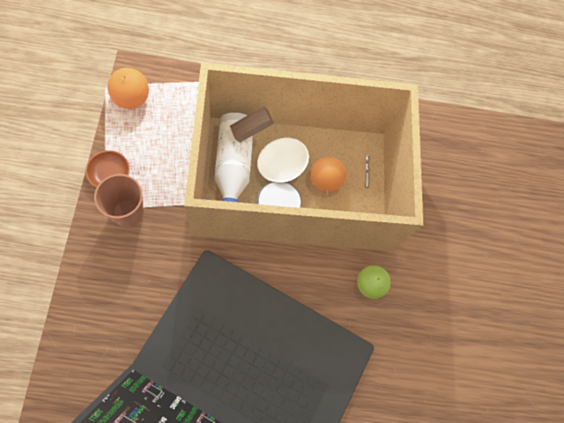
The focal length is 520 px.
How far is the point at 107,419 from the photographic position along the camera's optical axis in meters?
0.72

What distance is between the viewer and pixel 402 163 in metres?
0.93

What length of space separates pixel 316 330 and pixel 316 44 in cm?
162.0

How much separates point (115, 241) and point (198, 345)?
0.24 meters

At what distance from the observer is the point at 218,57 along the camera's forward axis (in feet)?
7.11

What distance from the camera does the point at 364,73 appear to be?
221.7 centimetres

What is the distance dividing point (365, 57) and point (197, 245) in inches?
61.69

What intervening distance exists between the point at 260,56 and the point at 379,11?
603 mm

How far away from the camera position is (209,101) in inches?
38.25

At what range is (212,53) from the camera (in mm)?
2171

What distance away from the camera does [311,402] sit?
87.7cm

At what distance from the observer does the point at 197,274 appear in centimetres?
92.7

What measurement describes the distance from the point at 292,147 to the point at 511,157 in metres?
0.47

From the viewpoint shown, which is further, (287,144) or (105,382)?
(287,144)

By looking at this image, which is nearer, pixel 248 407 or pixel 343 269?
pixel 248 407

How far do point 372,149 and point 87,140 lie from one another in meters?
1.33

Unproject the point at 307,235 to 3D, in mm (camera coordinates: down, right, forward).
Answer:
(43, 46, 920)

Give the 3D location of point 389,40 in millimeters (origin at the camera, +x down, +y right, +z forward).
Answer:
(-757, 477, 2287)

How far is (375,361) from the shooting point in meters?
0.92

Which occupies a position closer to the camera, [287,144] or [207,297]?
[207,297]

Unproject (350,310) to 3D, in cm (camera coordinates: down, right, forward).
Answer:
(18.1, 12.5, 94.7)
